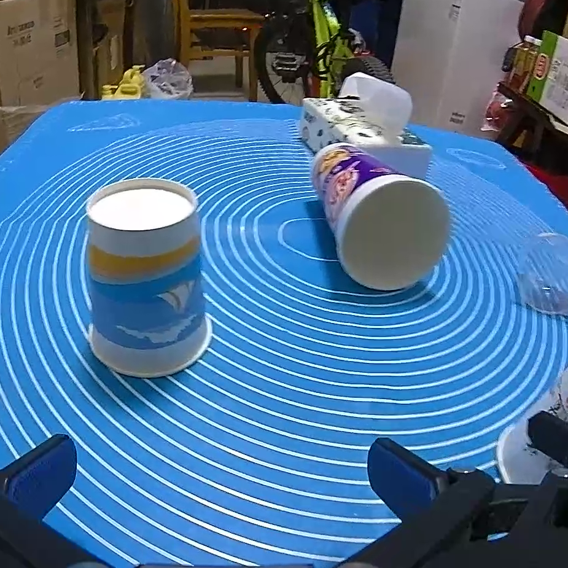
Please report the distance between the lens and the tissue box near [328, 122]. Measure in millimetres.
Its depth is about 415 mm.
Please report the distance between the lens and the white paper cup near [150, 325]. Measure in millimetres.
Its depth is about 219 mm.
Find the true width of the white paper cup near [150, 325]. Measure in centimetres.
I'd estimate 5.4 cm.
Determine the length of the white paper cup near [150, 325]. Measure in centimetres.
around 10.1 cm
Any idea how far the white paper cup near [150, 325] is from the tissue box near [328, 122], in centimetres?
Straight line: 31.5 cm.
